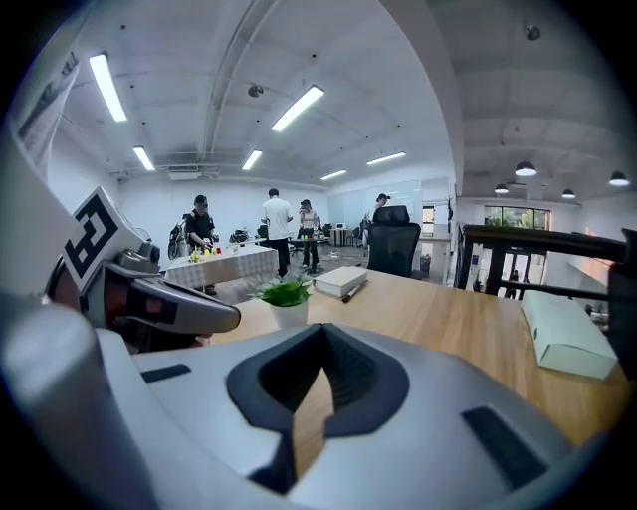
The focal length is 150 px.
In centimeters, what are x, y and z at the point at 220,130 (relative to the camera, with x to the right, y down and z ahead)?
(-256.3, -297.2, 264.7)

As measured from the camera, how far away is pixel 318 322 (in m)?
0.419

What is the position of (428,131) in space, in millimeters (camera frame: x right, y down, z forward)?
(2937, -3373, 3030)

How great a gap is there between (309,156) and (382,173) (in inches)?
109.40

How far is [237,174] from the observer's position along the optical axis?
4.310 meters

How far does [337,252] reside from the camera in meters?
5.152

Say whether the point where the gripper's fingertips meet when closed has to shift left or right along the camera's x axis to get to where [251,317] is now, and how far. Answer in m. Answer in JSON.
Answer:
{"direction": "left", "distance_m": 0.233}

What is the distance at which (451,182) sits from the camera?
3474mm

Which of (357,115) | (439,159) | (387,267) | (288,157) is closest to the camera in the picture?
(387,267)

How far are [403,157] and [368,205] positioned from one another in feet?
6.908

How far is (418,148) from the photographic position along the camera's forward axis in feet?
12.410

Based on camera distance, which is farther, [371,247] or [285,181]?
[285,181]

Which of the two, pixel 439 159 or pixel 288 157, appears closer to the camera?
pixel 439 159

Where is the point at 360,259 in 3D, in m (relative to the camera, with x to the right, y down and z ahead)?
(1.016, 0.225, 4.092)

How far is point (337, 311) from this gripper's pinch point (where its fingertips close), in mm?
394

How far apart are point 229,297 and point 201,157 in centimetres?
412.8

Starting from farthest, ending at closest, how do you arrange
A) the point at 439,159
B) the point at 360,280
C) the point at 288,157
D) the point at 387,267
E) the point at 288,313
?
the point at 288,157 → the point at 439,159 → the point at 387,267 → the point at 360,280 → the point at 288,313

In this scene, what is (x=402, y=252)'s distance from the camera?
4.282 ft

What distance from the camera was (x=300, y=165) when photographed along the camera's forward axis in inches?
222.52

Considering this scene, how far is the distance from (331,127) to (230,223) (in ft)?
14.324

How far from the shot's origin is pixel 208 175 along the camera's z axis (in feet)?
12.036

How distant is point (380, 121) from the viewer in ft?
9.764

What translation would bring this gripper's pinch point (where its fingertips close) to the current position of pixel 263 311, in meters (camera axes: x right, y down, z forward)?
(-0.205, 0.155, 0.370)

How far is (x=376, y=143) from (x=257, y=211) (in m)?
4.842

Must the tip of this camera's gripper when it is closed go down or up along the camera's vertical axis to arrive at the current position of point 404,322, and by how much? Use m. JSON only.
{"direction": "down", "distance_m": 0.151}

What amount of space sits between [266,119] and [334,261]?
13.058 ft

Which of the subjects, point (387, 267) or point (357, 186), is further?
point (357, 186)
